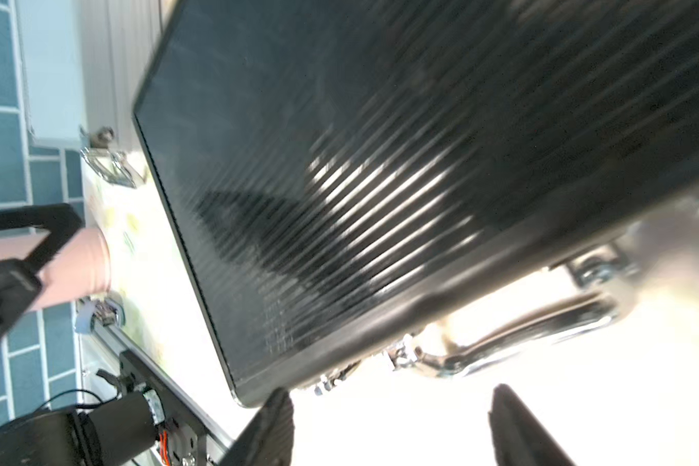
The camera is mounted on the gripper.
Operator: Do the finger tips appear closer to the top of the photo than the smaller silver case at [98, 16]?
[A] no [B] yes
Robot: [A]
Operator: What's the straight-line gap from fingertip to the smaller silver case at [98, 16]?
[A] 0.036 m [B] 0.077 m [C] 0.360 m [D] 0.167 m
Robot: [C]
